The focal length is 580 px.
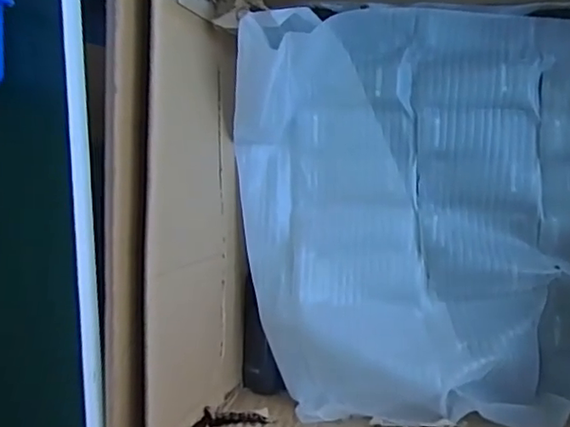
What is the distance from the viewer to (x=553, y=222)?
1.605 ft

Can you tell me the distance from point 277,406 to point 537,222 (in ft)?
0.92

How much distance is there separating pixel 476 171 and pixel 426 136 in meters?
0.05

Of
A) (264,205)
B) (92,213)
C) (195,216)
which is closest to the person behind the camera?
(92,213)

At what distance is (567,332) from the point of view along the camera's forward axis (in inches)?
19.59

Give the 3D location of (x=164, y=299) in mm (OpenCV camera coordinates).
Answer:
(-84, 60, 429)

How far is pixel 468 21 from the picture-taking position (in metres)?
0.48

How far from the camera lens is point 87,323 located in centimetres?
41.2

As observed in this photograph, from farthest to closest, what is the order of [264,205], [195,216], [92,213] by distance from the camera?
[264,205] → [195,216] → [92,213]

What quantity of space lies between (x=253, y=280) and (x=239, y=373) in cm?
9.8

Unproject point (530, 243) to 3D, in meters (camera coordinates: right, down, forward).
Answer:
(0.218, 0.026, 0.496)

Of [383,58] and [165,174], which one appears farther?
[383,58]

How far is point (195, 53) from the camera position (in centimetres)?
45.4

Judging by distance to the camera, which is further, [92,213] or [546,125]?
[546,125]

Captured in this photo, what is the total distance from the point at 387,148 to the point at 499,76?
115mm

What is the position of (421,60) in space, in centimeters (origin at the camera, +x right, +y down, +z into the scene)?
(12.1, -13.5, 49.1)

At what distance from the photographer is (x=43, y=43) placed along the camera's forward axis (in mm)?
400

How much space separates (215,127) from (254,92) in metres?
0.05

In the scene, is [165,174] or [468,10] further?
[468,10]

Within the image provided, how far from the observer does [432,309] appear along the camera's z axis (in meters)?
0.51

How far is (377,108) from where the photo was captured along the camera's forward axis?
0.50 metres

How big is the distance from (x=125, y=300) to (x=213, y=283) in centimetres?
10.1

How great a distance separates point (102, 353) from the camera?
0.43m
